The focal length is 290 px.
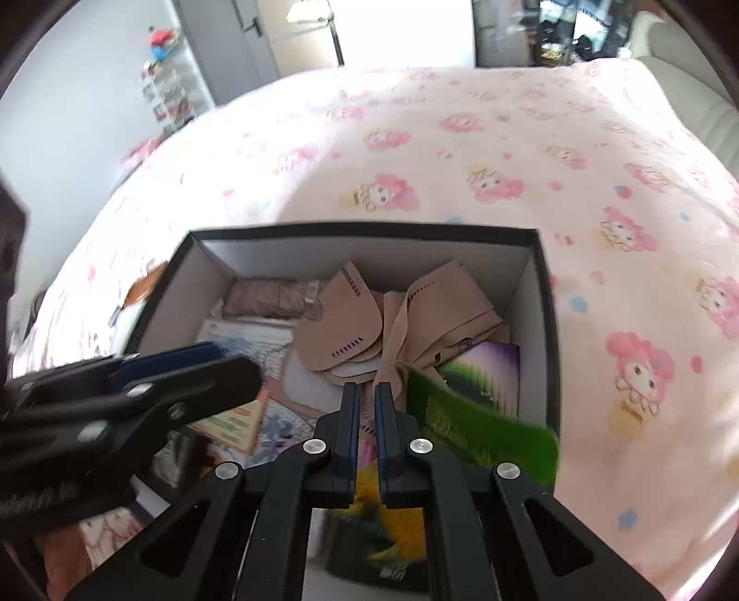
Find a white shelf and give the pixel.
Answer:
(166, 96)

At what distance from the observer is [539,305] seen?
14.5cm

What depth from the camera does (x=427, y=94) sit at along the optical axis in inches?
20.70

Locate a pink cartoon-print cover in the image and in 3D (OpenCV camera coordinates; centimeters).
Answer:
[462, 153], at (15.0, -25.5, 37.5)

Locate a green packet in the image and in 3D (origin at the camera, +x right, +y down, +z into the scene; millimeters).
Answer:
(475, 425), at (46, 45, 108)

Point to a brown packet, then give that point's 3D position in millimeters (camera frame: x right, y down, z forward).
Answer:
(268, 296), at (-89, -19, 250)

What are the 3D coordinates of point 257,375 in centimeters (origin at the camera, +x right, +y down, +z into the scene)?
(-4.0, 2.1, 9.9)

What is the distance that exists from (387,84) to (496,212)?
23.58 inches

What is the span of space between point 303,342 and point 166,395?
0.142 meters

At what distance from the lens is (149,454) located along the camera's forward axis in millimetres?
62

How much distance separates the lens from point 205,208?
0.411 metres

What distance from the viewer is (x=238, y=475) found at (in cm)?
6.3

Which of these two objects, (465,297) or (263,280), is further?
(263,280)

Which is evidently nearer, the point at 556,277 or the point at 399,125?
the point at 556,277

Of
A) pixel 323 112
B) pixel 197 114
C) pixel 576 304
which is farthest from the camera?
pixel 197 114

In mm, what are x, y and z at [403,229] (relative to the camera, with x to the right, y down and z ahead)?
(25, -57, 180)

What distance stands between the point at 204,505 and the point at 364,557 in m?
0.137

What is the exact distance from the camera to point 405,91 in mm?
551

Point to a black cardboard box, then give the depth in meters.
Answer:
[369,229], 0.186 meters

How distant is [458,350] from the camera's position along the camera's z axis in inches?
7.37

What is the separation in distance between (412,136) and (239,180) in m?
0.313

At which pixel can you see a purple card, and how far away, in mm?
(489, 370), 182 mm

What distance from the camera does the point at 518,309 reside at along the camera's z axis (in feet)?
0.618
